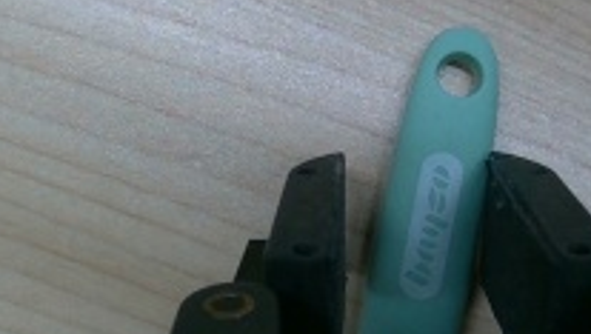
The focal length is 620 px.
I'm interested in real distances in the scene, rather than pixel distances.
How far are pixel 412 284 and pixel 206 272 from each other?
1.49 inches

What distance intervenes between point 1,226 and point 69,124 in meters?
0.023

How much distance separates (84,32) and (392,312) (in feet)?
0.250

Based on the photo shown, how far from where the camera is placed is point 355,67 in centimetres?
11.5

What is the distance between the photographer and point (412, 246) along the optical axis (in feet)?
0.327

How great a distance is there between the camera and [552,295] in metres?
0.069

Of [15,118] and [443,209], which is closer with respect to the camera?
[443,209]

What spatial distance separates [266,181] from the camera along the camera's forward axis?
0.381 ft

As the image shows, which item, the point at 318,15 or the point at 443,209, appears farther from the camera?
the point at 318,15

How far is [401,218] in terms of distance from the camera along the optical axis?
9.7 centimetres

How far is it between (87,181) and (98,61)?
0.022m

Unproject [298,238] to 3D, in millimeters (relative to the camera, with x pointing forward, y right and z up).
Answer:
(75, 1, -9)

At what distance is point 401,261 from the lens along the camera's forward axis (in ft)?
0.340

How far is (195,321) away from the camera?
0.219ft

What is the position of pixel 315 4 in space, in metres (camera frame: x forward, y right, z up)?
(0.116, 0.004, 0.030)

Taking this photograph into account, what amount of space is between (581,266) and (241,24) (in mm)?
76

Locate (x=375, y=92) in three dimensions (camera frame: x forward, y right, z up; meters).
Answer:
(0.115, 0.015, 0.014)

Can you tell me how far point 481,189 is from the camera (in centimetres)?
9.1

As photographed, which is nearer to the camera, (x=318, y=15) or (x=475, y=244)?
(x=475, y=244)

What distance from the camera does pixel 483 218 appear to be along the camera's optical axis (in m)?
0.092

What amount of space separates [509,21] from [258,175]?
0.055 meters
